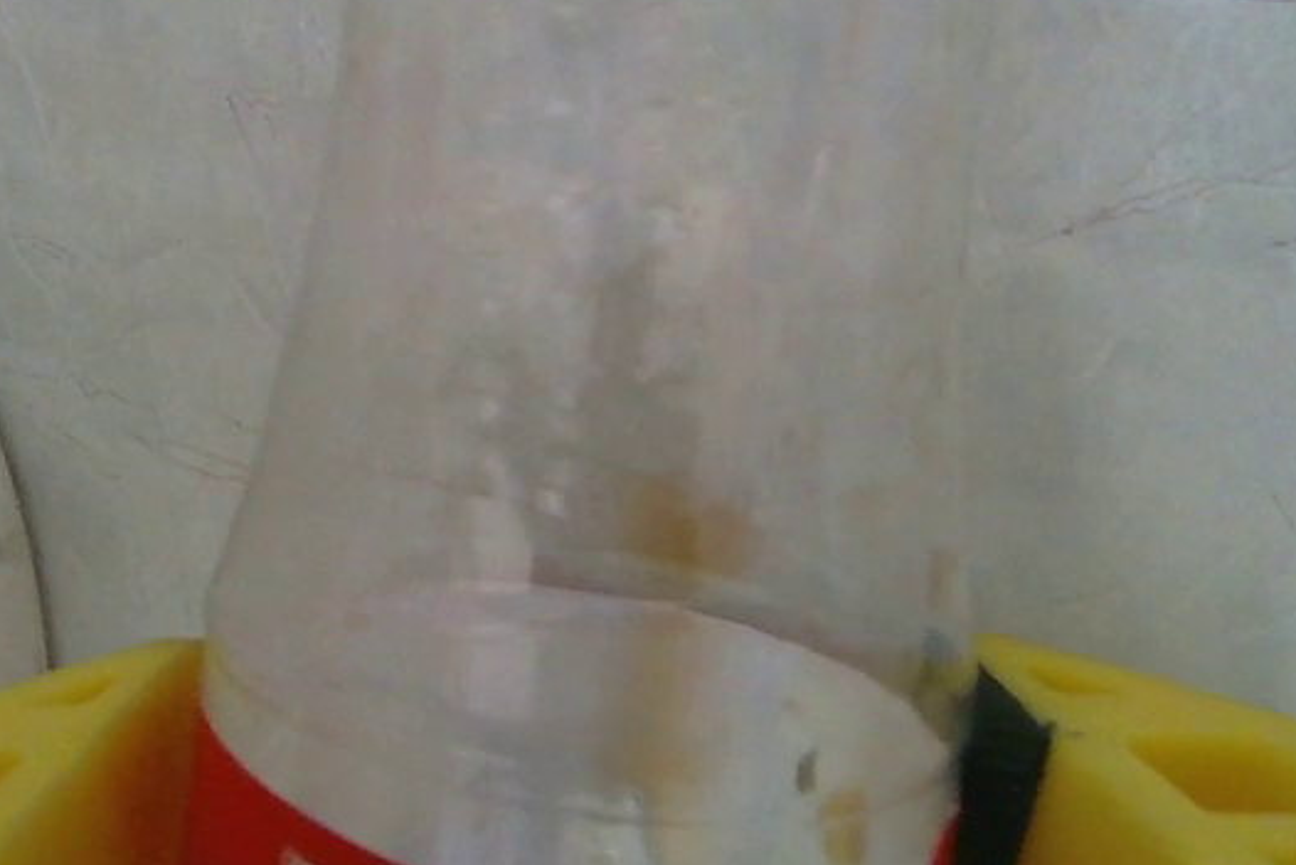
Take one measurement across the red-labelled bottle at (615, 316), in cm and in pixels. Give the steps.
True size ≈ 8.3 cm
Endpoints: (302, 289), (958, 347)
Size in pixels = √((958 - 302)² + (347 - 289)²) = 659 px
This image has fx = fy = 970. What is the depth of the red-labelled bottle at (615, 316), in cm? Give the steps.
Depth = focal length × true size / size in pixels = 970 × 8.3 / 659 = 12.2 cm
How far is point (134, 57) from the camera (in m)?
0.15
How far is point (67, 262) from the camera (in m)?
0.15
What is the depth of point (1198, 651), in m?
0.09
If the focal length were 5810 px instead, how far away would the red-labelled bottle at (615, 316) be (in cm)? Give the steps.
Depth = focal length × true size / size in pixels = 5810 × 8.3 / 659 = 73.2 cm
